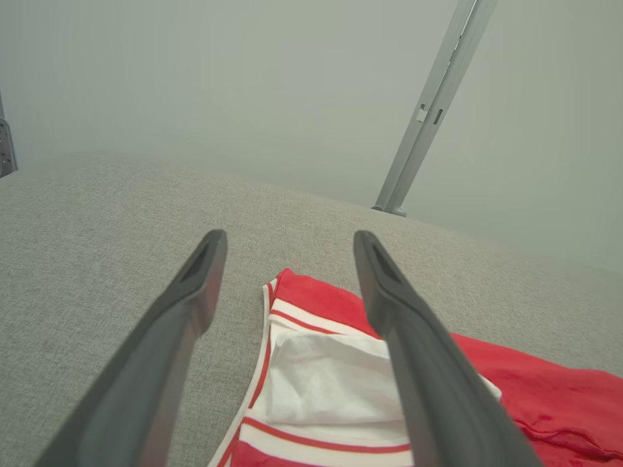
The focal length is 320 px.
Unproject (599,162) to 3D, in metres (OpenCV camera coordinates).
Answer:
(0.603, -0.149, 0.697)

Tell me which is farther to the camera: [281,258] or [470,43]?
[470,43]

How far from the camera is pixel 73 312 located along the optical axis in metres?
0.198

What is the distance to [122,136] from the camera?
0.657 m

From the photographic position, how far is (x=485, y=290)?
1.180ft

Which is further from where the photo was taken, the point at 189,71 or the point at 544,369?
the point at 189,71

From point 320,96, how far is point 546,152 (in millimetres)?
481

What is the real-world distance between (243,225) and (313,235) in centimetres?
7.9

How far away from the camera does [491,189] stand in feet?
2.402

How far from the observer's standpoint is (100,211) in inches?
11.34

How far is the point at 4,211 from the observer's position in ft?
0.833

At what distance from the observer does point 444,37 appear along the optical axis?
568 mm

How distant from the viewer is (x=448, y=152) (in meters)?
0.684

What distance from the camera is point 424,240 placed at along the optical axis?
0.421 m

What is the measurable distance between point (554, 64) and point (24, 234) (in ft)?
2.730

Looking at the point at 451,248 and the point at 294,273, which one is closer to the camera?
the point at 294,273

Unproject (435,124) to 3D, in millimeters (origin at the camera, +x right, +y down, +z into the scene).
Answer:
(247, -219, 651)

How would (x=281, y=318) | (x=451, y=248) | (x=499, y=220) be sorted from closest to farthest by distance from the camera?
(x=281, y=318) → (x=451, y=248) → (x=499, y=220)

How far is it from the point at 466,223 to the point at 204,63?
67.4 centimetres

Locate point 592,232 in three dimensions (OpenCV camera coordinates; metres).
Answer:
(0.662, -0.003, 0.790)

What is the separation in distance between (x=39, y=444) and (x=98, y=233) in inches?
6.68

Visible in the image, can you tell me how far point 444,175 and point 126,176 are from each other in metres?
0.621

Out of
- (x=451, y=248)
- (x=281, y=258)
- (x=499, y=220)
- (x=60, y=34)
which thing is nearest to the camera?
(x=281, y=258)
